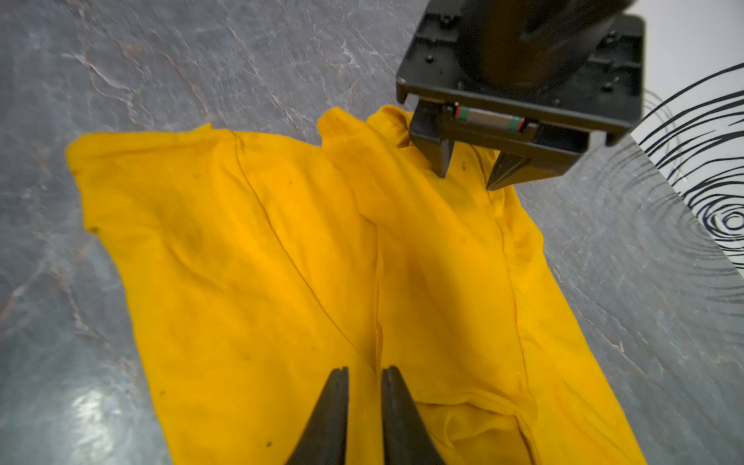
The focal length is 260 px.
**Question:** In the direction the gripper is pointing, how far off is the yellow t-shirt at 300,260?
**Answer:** 2.5 in ahead.

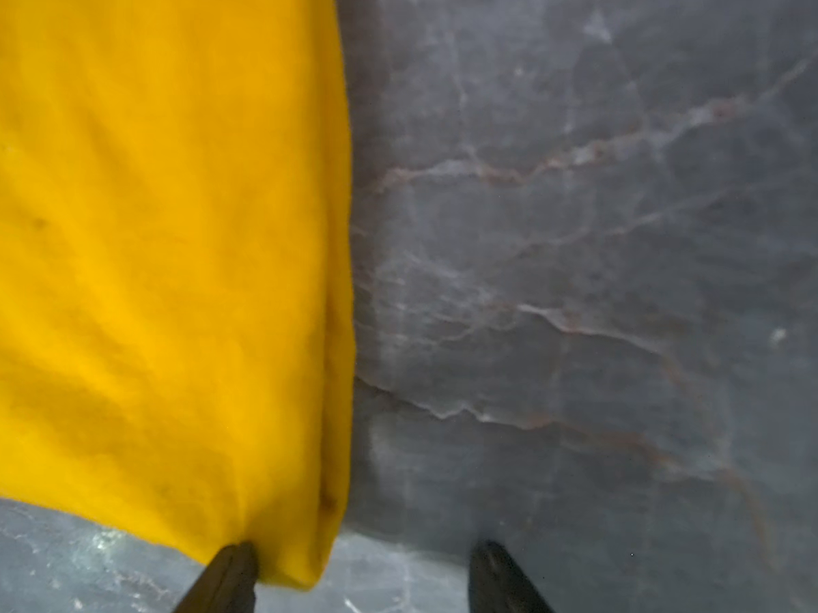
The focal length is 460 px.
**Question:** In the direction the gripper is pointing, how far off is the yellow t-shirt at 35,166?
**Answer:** 1.1 in ahead.

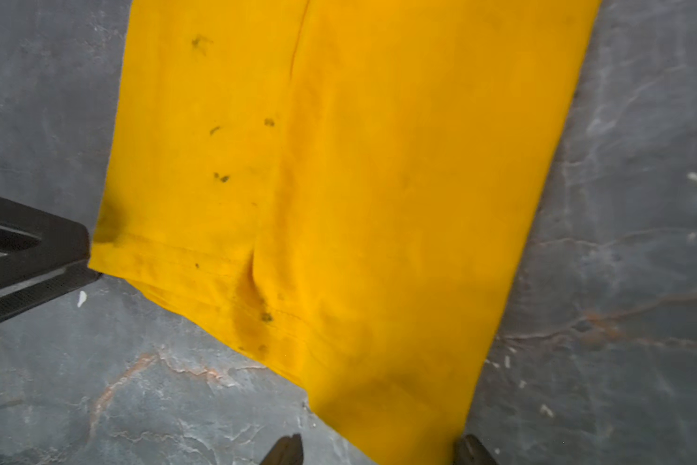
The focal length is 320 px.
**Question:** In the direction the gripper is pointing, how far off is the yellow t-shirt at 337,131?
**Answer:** 2.2 in ahead.

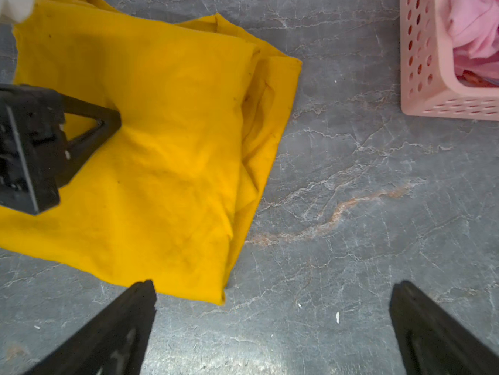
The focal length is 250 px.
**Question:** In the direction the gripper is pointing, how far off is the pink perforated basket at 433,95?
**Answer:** 5.1 in ahead.

